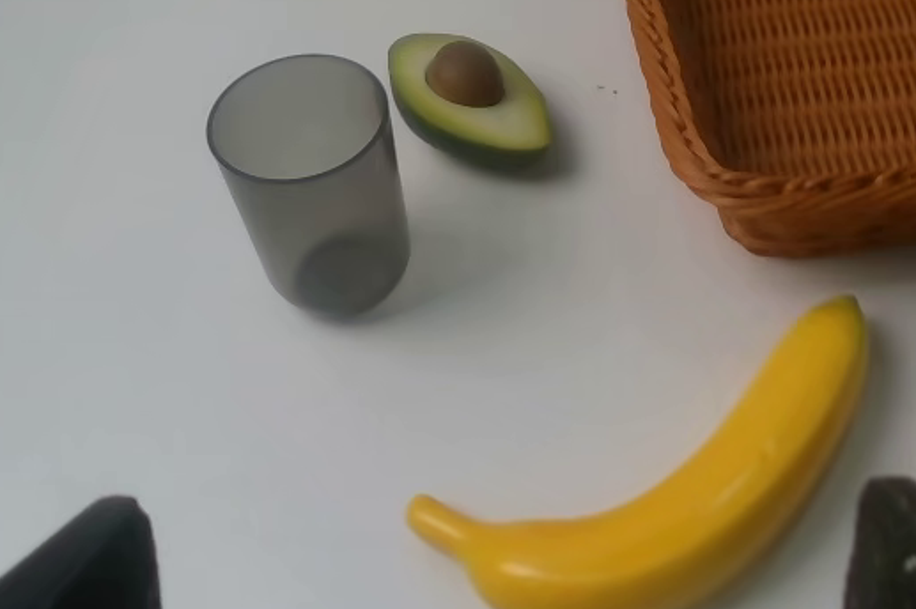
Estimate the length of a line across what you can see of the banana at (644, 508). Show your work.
Actual span: about 15.4 cm
Endpoints: (475, 589), (854, 409)
Apparent span = sqrt((854 - 475)^2 + (589 - 409)^2) = 420 px
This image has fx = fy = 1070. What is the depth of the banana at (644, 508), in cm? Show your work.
Distance = focal length * actual span / apparent span = 1070 * 15.4 / 420 = 39.2 cm
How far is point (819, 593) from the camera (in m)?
0.378
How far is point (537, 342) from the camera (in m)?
0.453
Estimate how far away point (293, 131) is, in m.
0.433
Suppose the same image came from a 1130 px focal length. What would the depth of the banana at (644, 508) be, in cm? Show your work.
Distance = focal length * actual span / apparent span = 1130 * 15.4 / 420 = 41.4 cm
